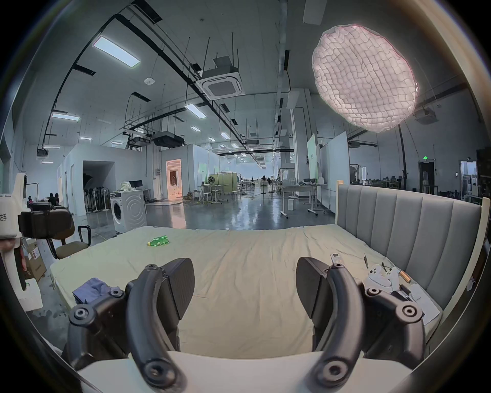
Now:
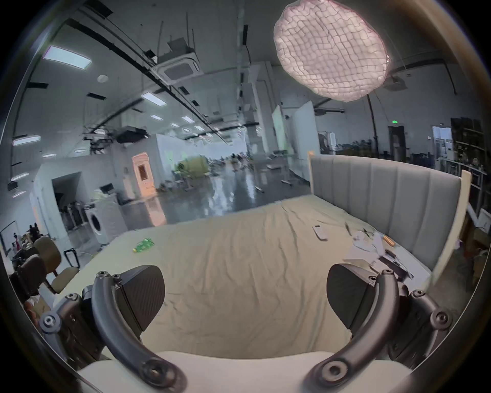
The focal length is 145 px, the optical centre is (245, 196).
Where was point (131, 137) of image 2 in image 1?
[169, 142]
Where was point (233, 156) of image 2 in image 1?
[264, 178]
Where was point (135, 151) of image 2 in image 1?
[170, 156]
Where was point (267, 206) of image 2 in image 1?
[288, 229]
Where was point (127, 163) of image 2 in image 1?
[160, 165]
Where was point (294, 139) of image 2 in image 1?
[325, 169]
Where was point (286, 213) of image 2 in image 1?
[306, 239]
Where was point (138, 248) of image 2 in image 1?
[153, 243]
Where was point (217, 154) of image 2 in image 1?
[248, 174]
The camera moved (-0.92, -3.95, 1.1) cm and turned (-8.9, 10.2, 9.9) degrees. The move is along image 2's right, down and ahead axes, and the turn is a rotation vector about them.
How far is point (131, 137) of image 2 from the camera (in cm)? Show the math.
Match in image 1: (169, 142)
Lens distortion: too large to triangulate
Estimated depth: about 543.3 cm
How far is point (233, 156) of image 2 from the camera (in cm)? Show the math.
Match in image 1: (264, 178)
Lens distortion: small
Corrected for the turn = (264, 178) rotated by (8.9, -10.2, -9.9) degrees = (233, 154)
Disparity in y = 154 - 156 = -2 px, too small to triangulate
Estimated depth: about 744.2 cm
